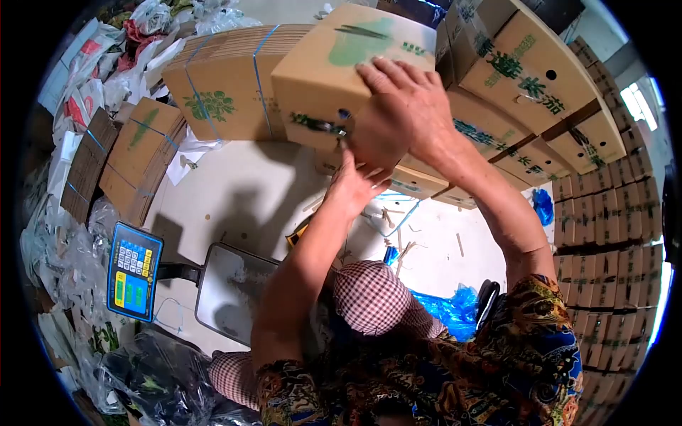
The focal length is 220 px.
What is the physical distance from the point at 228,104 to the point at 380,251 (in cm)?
72.0

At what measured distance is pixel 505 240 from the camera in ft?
0.81

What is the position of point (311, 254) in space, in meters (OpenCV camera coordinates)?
(-0.052, 0.055, 0.306)

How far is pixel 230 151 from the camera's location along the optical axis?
0.75 metres

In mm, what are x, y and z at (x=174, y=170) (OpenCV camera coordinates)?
(-723, -187, 686)

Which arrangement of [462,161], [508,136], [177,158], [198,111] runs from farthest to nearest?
[177,158]
[198,111]
[508,136]
[462,161]

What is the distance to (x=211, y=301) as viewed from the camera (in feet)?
1.86

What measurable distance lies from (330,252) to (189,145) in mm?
794

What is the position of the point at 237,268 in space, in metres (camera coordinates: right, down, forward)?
(-0.339, 0.166, 0.600)

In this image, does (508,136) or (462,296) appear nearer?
(508,136)

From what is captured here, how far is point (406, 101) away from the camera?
0.20m

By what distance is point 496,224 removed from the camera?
0.802 feet

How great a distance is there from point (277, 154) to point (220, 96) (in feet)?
1.05

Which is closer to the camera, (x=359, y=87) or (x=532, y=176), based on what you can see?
(x=359, y=87)

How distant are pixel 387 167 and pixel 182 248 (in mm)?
780

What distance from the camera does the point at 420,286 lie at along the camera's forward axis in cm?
75.7

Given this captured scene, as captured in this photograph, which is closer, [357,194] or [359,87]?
[359,87]

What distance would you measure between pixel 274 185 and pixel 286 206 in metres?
0.09

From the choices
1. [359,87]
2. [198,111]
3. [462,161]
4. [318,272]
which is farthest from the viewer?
[198,111]

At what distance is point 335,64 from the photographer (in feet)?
0.78

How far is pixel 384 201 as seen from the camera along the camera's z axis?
78.8cm

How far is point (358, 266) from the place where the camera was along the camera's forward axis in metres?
0.32

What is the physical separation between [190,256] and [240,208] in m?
0.27
